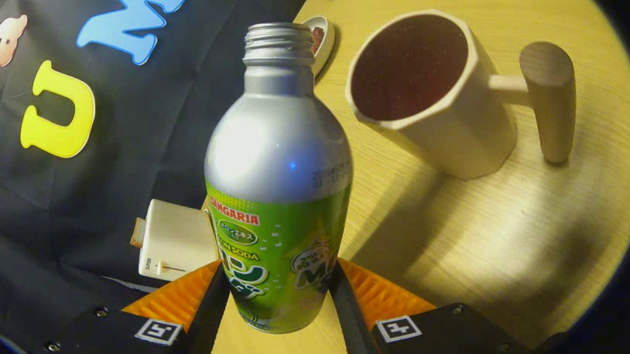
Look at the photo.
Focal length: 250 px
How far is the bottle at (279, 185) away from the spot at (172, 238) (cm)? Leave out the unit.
40.4

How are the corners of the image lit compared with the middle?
Darker, especially on the right

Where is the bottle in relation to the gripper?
The bottle is between the gripper's two fingers.

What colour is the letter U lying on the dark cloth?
Yellow

